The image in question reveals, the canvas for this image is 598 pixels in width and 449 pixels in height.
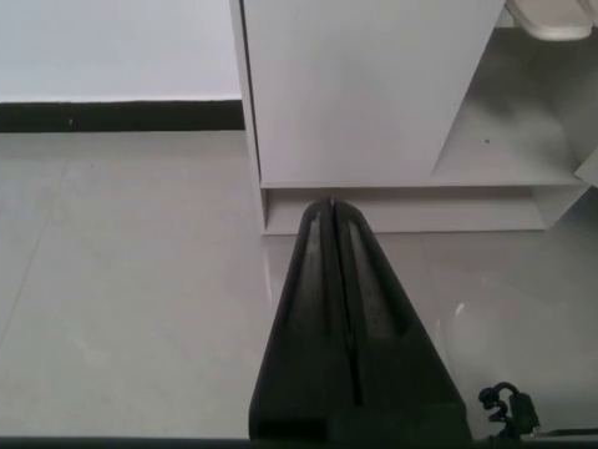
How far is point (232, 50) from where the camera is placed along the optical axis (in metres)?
0.600

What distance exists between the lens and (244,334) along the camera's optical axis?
529 millimetres

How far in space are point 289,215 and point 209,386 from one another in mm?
254

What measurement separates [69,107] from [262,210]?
38.3 centimetres

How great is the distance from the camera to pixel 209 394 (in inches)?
19.21

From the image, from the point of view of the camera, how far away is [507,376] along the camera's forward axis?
0.509m

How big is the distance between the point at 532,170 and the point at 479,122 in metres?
0.096

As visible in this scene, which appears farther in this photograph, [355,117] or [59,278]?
[59,278]

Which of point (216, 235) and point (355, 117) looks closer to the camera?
point (355, 117)

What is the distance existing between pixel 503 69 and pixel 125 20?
54.6cm

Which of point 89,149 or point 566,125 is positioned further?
point 89,149

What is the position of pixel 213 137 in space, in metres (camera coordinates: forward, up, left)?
(0.700, 0.148, 0.147)

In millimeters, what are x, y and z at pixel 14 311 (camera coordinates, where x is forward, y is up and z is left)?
(537, -115, 379)

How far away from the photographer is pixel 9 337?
0.518 meters

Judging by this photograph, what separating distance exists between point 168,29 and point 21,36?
209 mm

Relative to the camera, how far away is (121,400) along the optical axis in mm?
481

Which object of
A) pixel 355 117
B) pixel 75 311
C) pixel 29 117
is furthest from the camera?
pixel 29 117

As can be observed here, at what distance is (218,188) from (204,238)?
0.092 metres

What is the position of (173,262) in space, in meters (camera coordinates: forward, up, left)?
(0.581, -0.054, 0.179)

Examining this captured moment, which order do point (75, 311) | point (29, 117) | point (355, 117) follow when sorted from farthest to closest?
point (29, 117) → point (75, 311) → point (355, 117)

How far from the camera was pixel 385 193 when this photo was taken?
61.9 cm

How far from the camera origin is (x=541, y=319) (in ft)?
1.809

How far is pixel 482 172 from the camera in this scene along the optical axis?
0.521 metres
